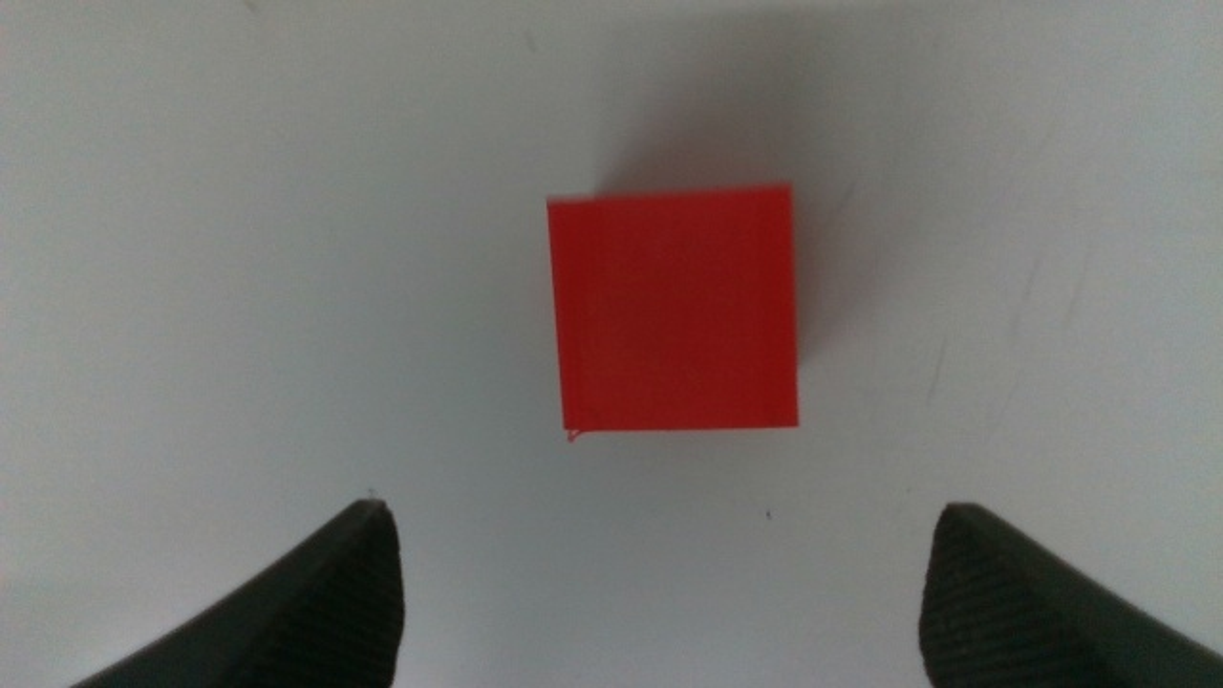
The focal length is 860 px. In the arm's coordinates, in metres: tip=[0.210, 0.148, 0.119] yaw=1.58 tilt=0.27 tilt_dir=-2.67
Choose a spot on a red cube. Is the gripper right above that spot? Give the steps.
Red cube: pixel (673, 260)
Spot straight below the gripper: (687, 422)
Gap right in the image ≈ -0.001 m
Gap up in the image ≈ 0.043 m
Image right, in the arm's axes = (cos(yaw), sin(yaw)) = (cos(1.58), sin(1.58)) = (-0.009, 1.000)
Image up, in the arm's axes = (-sin(yaw), cos(yaw)) = (-1.000, -0.009)
Move = gap right * image right + gap up * image up = -0.001 * (-0.009, 1.000) + 0.043 * (-1.000, -0.009) = (-0.043, -0.001) m
Target = tip + move = (0.210, 0.148) + (-0.043, -0.001) = (0.167, 0.147) m
Distance to move = sqrt((-0.043)^2 + (-0.001)^2) = 0.043 m
Lined up (within 0.02 m)? 0.043 >= 0.02, so no
